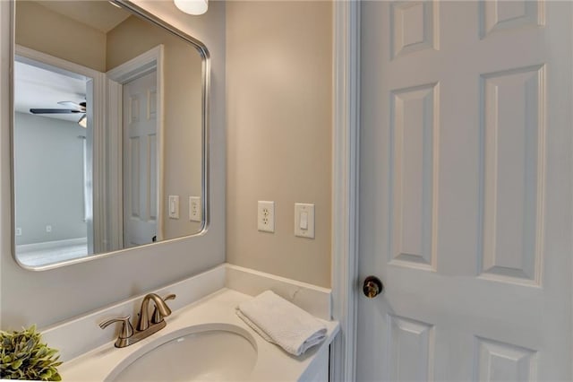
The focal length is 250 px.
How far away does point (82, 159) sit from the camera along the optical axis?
0.70 m

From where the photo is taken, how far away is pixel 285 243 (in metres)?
0.98

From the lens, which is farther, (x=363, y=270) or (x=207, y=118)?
(x=207, y=118)

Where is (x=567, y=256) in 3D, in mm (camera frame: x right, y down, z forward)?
(719, 169, 633)

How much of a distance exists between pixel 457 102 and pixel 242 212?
0.87 metres

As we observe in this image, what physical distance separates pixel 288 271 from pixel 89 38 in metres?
0.99

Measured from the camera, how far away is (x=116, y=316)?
73cm

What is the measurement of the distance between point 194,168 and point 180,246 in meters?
0.32

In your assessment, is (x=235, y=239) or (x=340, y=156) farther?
(x=235, y=239)

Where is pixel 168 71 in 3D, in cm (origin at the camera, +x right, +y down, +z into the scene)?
(-45, -46, 94)

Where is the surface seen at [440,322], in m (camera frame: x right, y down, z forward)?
(0.49, 0.41, 0.78)

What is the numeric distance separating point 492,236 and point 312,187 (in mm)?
557

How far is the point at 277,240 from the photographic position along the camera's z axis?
3.27ft

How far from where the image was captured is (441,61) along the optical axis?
763mm

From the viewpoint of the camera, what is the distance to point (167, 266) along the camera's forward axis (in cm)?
90

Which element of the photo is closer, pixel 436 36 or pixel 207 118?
pixel 436 36

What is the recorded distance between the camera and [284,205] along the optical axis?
0.97 m

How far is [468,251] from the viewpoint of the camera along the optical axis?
734 millimetres

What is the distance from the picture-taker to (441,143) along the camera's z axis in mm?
767

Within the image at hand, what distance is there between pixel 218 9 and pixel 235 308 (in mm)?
1261

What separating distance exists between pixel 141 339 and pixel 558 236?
1.18 m

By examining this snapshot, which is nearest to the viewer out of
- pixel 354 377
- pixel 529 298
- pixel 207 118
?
pixel 529 298

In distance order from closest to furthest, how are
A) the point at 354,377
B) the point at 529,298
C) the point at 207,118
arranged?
the point at 529,298
the point at 354,377
the point at 207,118
